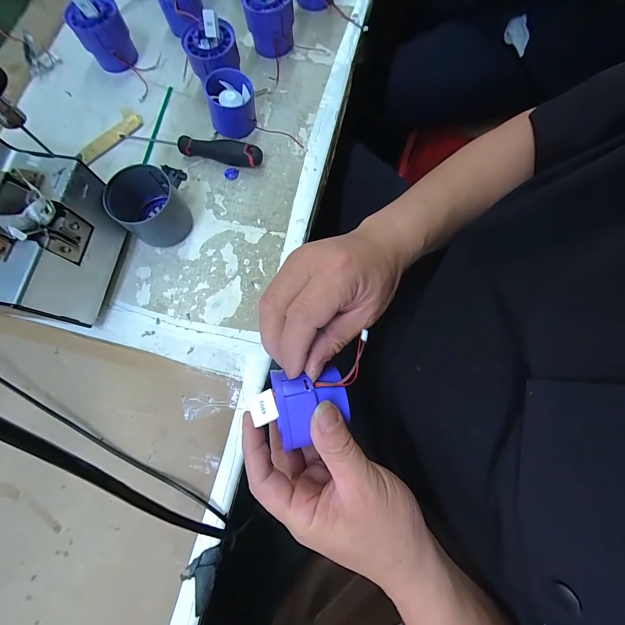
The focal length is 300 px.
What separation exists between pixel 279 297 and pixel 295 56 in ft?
1.144

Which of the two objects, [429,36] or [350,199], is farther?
[429,36]

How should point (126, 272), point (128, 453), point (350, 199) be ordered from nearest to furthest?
point (128, 453)
point (126, 272)
point (350, 199)

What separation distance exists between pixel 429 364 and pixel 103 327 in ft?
0.991

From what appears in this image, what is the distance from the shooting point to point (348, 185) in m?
0.500

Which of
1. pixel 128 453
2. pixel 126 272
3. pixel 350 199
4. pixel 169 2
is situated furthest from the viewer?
pixel 350 199

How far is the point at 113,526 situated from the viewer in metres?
0.245

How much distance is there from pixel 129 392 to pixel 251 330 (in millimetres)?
120

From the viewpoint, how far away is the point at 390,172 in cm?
48.7

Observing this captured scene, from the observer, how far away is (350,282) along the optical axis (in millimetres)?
185

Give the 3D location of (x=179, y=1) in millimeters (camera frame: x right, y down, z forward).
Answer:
(-152, -355, 341)

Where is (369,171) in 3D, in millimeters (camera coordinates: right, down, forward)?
(93, -227, 483)

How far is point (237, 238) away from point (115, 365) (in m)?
0.167

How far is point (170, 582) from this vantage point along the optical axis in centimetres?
23.3

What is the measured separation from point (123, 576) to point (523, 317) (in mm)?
356

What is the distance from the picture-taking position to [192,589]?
0.762 ft

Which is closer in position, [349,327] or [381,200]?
[349,327]

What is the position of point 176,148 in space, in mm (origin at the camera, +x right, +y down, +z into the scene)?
(-150, -180, 330)

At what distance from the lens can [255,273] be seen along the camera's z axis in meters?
0.297

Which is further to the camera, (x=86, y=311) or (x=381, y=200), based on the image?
(x=381, y=200)

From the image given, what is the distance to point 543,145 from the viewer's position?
0.838ft

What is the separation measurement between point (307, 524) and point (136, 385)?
18.9 centimetres

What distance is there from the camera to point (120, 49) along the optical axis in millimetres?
349
